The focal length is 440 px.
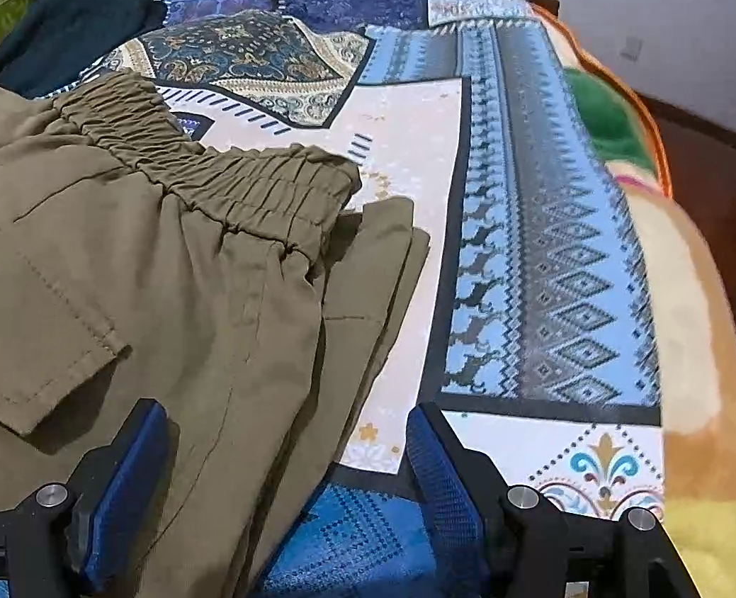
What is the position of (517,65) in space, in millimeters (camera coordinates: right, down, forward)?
(134, -193, 318)

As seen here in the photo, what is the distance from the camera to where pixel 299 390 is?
0.125 metres

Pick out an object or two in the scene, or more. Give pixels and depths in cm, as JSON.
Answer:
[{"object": "patchwork bedspread", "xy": [546, 230], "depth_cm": 17.8}]

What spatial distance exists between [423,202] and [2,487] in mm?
206

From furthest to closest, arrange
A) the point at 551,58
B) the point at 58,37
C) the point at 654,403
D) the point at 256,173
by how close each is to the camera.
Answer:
1. the point at 58,37
2. the point at 551,58
3. the point at 256,173
4. the point at 654,403

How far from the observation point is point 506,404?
0.135 m

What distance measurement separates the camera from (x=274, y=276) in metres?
0.146

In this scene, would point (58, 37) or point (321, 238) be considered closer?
point (321, 238)

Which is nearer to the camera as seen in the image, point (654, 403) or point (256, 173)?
point (654, 403)

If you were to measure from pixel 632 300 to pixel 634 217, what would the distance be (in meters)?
0.049

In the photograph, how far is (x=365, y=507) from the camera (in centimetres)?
11.5

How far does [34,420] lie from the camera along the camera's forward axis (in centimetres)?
8.5

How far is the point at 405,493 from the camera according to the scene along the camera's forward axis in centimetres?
11.9

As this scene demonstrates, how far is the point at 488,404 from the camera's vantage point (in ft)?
0.448

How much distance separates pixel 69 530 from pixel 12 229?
0.107 meters

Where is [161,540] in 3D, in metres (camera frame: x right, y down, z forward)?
(-0.047, 0.059, 0.085)

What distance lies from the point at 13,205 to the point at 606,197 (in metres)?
0.246

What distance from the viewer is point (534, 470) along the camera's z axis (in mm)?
118
